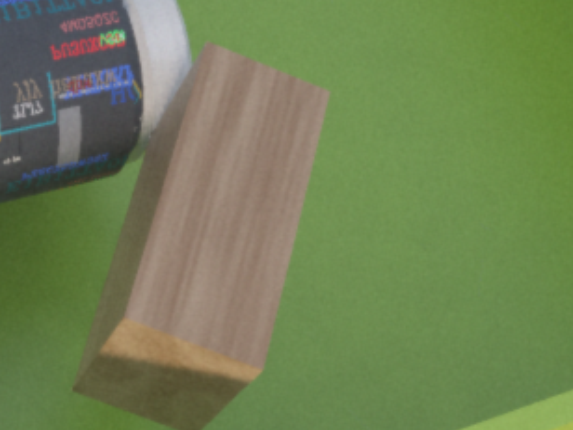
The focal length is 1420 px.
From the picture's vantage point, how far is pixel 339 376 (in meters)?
0.443

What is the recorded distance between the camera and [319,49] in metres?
0.495

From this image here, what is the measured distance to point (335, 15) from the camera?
1.651ft

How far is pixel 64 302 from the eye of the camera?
1.418ft

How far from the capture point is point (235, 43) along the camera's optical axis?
48.8 centimetres

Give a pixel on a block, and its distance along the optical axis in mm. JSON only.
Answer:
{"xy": [205, 244], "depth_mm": 326}

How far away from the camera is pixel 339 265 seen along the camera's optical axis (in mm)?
461

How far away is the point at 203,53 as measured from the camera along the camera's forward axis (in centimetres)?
35.1

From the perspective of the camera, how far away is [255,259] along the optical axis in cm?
33.0

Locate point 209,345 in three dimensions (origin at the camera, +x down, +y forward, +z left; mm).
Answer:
(29, 315, 17)
